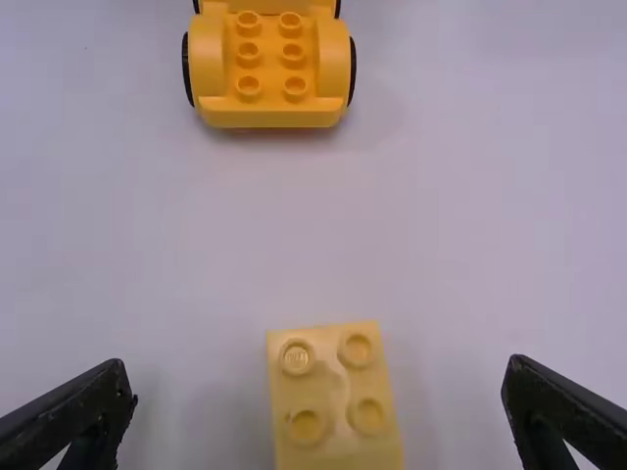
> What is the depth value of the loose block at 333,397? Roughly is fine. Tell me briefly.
Estimated at 0.10 m.
